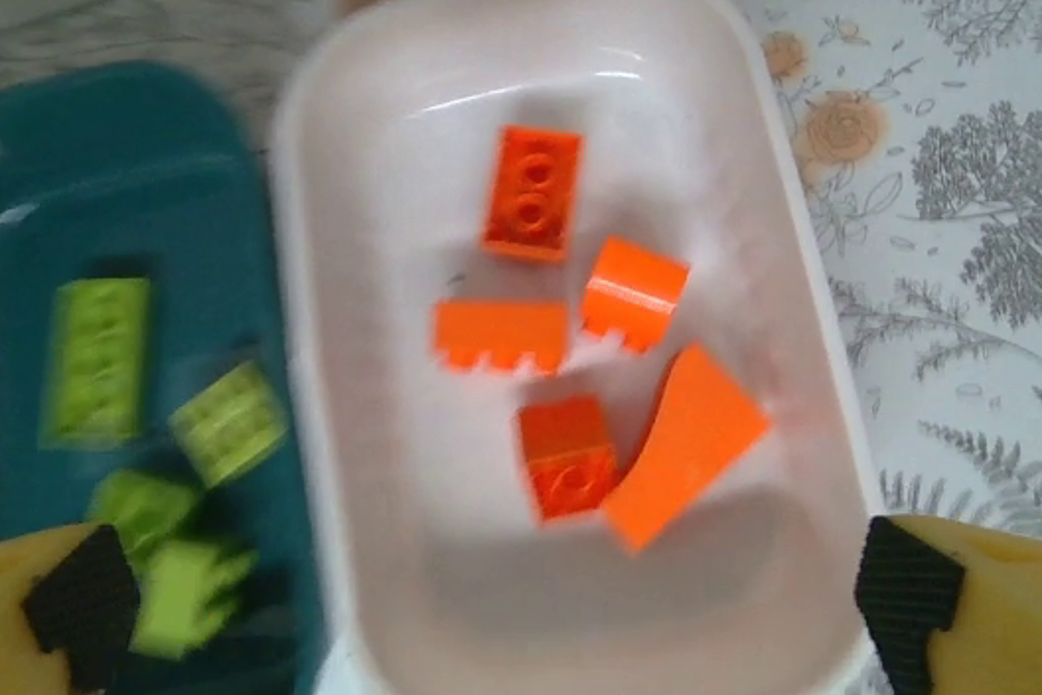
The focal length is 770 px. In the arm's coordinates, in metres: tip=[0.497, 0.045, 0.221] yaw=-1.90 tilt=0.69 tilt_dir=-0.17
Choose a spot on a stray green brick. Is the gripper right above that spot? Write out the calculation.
Stray green brick: at (229, 427)
Spot straight below the gripper: (558, 490)
Gap right in the picture ~ -0.122 m
Gap up in the picture ~ 0.024 m
Picture right, in the arm's axes = (cos(yaw), sin(yaw)) = (cos(-1.90), sin(-1.90)) = (-0.323, -0.946)
Picture up, in the arm's axes = (-sin(yaw), cos(yaw)) = (0.946, -0.323)
Move = gap right * picture right + gap up * picture up = -0.122 * (-0.323, -0.946) + 0.024 * (0.946, -0.323) = (0.062, 0.108) m
New position = tip + move = (0.497, 0.045) + (0.062, 0.108) = (0.559, 0.153) m
Distance to move = sqrt(0.062**2 + 0.108**2) = 0.125 m
Lined up (within 0.02 m)? 0.125 >= 0.02, so no
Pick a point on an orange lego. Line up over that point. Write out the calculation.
Orange lego: at (535, 174)
Spot straight below the gripper: (558, 490)
Gap right in the picture ~ -0.005 m
Gap up in the picture ~ 0.116 m
Picture right, in the arm's axes = (cos(yaw), sin(yaw)) = (cos(-1.90), sin(-1.90)) = (-0.323, -0.946)
Picture up, in the arm's axes = (-sin(yaw), cos(yaw)) = (0.946, -0.323)
Move = gap right * picture right + gap up * picture up = -0.005 * (-0.323, -0.946) + 0.116 * (0.946, -0.323) = (0.111, -0.033) m
New position = tip + move = (0.497, 0.045) + (0.111, -0.033) = (0.608, 0.012) m
Distance to move = sqrt(0.111**2 + (-0.033)**2) = 0.116 m
Already lined up (within 0.02 m)? 0.116 >= 0.02, so no
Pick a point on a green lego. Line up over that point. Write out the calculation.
Green lego: at (147, 510)
Spot straight below the gripper: (558, 490)
Gap right in the picture ~ -0.151 m
Gap up in the picture ~ -0.006 m
Picture right, in the arm's axes = (cos(yaw), sin(yaw)) = (cos(-1.90), sin(-1.90)) = (-0.323, -0.946)
Picture up, in the arm's axes = (-sin(yaw), cos(yaw)) = (0.946, -0.323)
Move = gap right * picture right + gap up * picture up = -0.151 * (-0.323, -0.946) + (-0.006) * (0.946, -0.323) = (0.043, 0.145) m
New position = tip + move = (0.497, 0.045) + (0.043, 0.145) = (0.540, 0.190) m
Distance to move = sqrt(0.043**2 + 0.145**2) = 0.151 m
Already lined up (within 0.02 m)? 0.151 >= 0.02, so no
